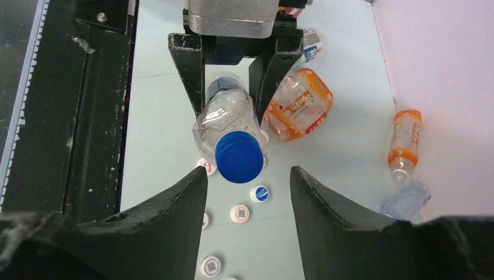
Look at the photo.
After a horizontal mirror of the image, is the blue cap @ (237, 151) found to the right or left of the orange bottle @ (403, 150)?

Right

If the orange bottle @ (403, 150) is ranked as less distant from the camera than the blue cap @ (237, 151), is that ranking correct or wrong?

Wrong

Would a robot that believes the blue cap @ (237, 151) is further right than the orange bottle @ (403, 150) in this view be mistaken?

Yes

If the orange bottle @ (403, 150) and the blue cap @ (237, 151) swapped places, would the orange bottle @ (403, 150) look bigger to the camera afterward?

Yes

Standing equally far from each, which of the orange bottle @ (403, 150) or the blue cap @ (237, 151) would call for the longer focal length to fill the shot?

The blue cap

